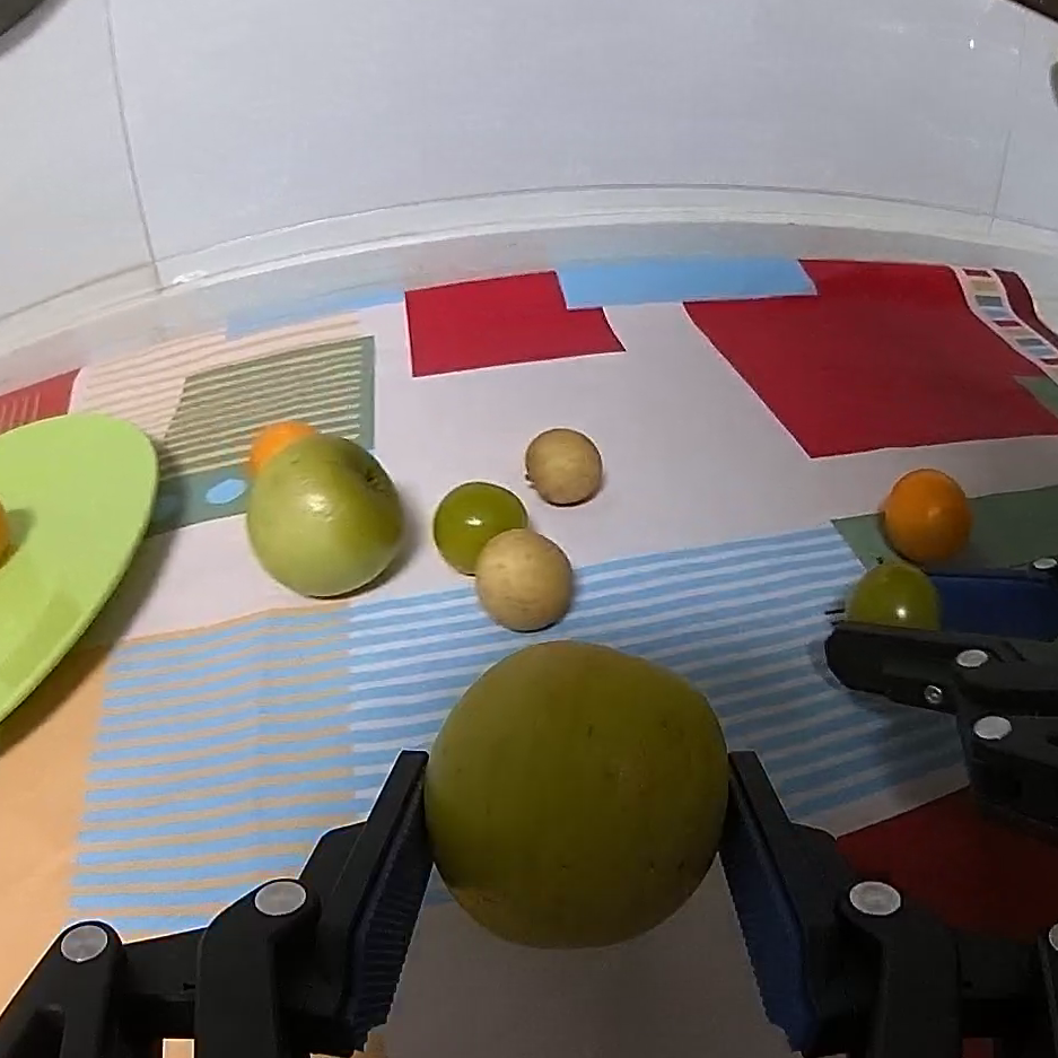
Counting objects from the left edge of the photo, would the orange at (925, 518) be counted before the large yellow-green fruit at (580, 768)?
(A) no
(B) yes
A

Taking horizontal pixel position as a number rising toward the right, does the orange at (925, 518) score higher than the large yellow-green fruit at (580, 768)?
(A) yes
(B) no
A

Subtracting the camera distance of the orange at (925, 518) from that of the large yellow-green fruit at (580, 768), is the result positive or negative?
(A) positive
(B) negative
B

